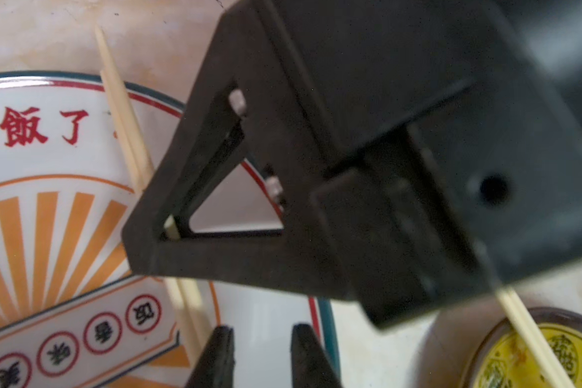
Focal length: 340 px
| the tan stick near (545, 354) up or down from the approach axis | down |
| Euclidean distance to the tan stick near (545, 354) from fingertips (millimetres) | 131 |
